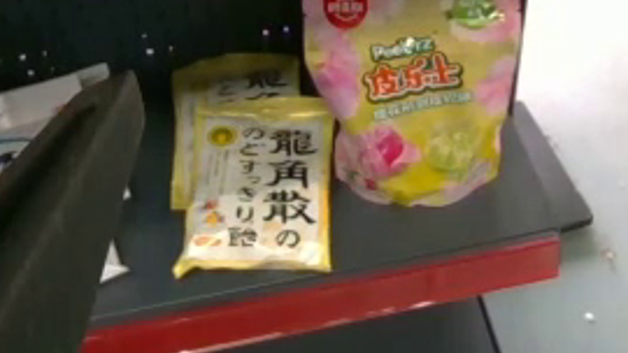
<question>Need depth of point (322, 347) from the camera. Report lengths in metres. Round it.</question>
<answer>1.07 metres</answer>
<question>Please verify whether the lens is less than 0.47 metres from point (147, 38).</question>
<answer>no</answer>
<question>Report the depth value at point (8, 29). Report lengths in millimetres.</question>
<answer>778 millimetres</answer>
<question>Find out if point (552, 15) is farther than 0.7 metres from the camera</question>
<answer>yes</answer>
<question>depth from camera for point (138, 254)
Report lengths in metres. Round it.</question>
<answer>0.69 metres</answer>
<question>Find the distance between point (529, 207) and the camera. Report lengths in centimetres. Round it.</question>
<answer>69 centimetres</answer>
